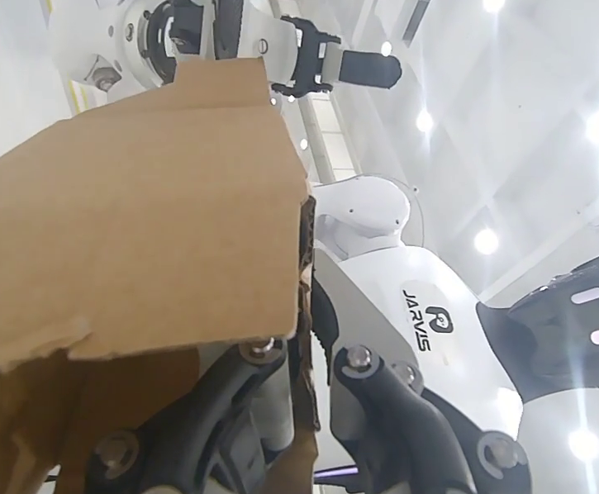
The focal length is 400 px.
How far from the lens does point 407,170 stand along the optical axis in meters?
5.823

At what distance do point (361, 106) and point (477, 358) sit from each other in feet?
21.297

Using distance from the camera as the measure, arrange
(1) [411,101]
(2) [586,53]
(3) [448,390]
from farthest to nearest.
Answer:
(1) [411,101]
(2) [586,53]
(3) [448,390]

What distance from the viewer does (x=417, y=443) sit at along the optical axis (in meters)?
0.070

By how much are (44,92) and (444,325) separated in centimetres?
293.8

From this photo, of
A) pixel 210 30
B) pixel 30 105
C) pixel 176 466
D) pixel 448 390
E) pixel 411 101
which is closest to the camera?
pixel 176 466

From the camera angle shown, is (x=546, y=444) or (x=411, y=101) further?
(x=411, y=101)

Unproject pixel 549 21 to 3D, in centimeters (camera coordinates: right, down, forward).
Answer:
(274.1, -247.0, 415.9)

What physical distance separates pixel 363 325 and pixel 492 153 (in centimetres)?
541.8

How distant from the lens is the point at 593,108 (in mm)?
3909

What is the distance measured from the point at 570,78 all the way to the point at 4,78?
4.913 m

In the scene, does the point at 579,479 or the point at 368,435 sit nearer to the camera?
the point at 368,435

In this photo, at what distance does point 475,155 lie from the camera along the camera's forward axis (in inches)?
194.27

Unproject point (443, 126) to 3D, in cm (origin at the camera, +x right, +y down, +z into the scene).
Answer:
(193.2, -161.5, 525.9)

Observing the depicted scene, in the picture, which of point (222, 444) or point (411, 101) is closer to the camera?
point (222, 444)

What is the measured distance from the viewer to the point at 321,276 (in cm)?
12.0

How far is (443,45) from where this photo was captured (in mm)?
5213

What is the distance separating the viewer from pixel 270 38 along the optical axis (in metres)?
0.255

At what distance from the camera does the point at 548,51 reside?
4164 mm

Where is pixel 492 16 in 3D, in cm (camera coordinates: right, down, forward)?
(231.1, -275.4, 460.1)

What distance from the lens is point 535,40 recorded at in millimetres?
4254

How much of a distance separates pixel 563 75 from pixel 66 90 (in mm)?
4756

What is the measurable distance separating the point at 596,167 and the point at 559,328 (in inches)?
177.75
